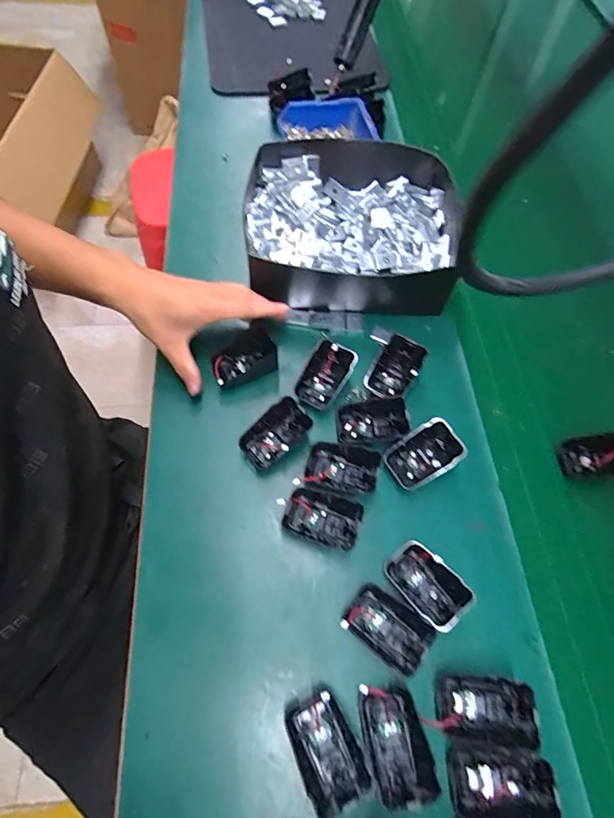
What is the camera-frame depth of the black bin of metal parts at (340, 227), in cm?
51.6
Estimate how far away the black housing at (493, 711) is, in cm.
32.7
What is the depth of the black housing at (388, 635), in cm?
34.8
